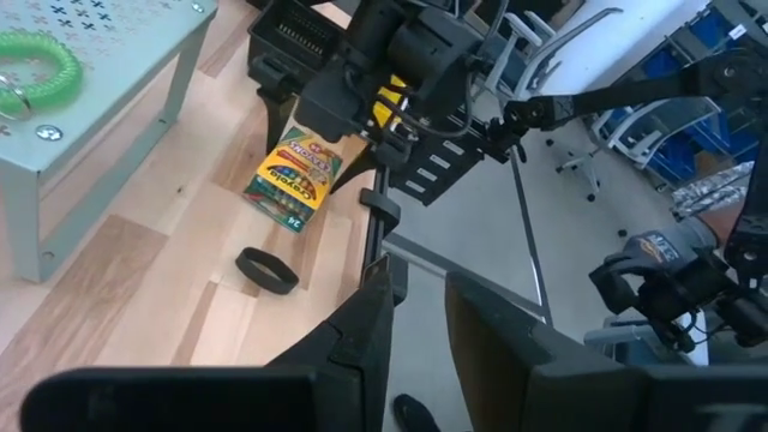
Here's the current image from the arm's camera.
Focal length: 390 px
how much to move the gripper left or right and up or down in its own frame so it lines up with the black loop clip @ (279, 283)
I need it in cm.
left: 10.7, then down: 11.7
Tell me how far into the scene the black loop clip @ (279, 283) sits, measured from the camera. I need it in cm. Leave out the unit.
34.8
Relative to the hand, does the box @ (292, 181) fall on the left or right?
left
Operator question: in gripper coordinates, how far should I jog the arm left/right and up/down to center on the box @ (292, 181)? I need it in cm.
left: 11.0, then down: 4.6
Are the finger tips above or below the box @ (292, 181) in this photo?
below
